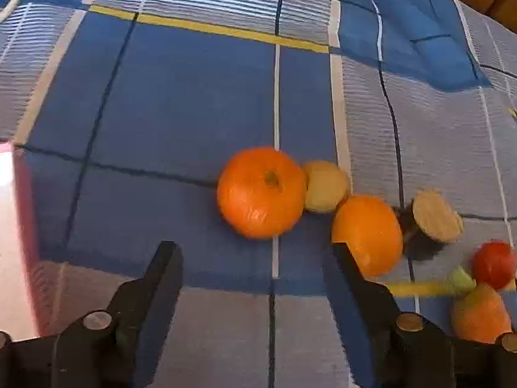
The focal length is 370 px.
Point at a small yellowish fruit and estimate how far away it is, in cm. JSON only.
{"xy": [325, 186], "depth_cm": 17.0}
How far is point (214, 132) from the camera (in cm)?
19.1
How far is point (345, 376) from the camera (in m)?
0.14
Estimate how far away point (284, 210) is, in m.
0.15
